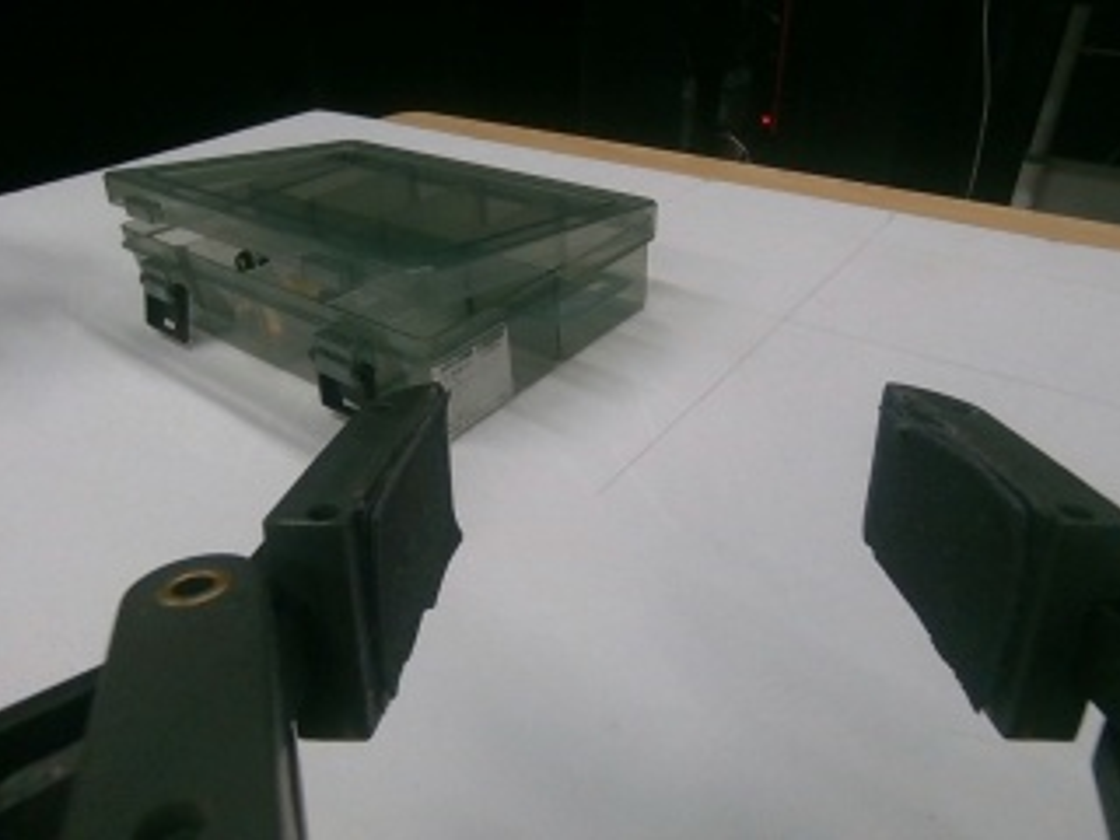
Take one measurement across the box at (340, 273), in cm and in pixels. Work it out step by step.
Physical span ≈ 21.0 cm
Opposite edges: (124, 230), (611, 328)
Span in pixels = √((611 - 124)² + (328 - 230)²) = 497 px
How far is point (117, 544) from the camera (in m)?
0.220
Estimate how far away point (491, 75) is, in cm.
136.1
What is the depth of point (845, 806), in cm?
15.2
